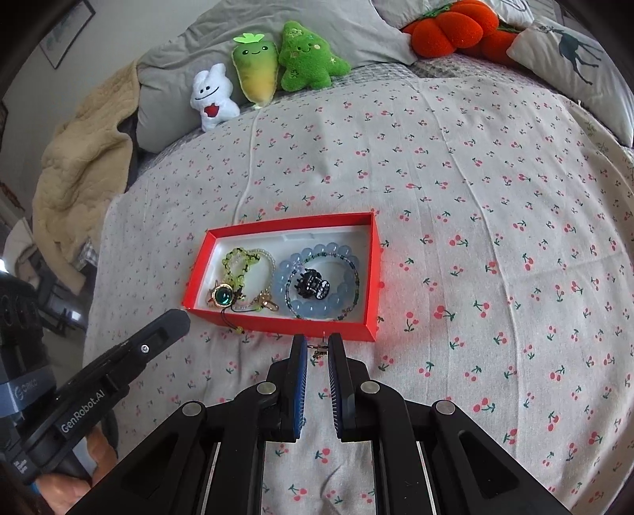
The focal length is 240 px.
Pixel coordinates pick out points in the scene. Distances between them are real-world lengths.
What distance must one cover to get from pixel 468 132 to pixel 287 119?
0.933 feet

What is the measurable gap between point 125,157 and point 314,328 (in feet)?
2.90

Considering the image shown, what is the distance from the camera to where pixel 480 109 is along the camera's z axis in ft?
0.81

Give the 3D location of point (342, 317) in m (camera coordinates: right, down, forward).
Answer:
(0.018, 0.028, 0.172)

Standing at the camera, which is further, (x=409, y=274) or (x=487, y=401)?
(x=409, y=274)

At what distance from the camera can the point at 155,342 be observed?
12.2 cm

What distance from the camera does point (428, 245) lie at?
21.4 cm

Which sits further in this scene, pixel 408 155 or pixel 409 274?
pixel 408 155

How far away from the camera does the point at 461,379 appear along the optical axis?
0.504 feet

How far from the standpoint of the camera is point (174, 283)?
0.977ft

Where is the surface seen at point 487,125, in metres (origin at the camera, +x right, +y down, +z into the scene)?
(0.248, -0.225, 0.240)

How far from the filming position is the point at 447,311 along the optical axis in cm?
18.1

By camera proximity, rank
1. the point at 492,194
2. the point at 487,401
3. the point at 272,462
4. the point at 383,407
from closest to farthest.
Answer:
the point at 383,407
the point at 487,401
the point at 272,462
the point at 492,194

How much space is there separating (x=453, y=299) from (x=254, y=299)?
17.1 centimetres

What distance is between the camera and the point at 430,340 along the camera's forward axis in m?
0.17

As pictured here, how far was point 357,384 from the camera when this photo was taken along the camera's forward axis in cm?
8.3

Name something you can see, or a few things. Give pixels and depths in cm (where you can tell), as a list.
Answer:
- small dark charm (318,351): 20.5 cm
- beige blanket (79,159)
- green gem pendant (222,296): 20.6 cm
- red box (277,327)
- green chain bracelet (237,258)
- blue bead bracelet (313,254)

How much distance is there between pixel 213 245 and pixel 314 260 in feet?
0.41
